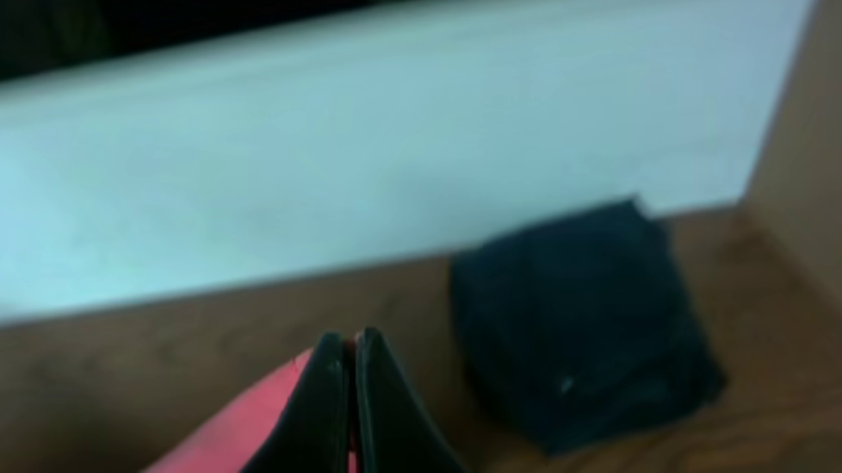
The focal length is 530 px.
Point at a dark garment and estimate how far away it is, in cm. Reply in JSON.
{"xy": [593, 367], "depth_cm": 54.8}
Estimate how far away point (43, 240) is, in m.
0.766
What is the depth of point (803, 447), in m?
0.543
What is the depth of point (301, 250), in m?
0.802
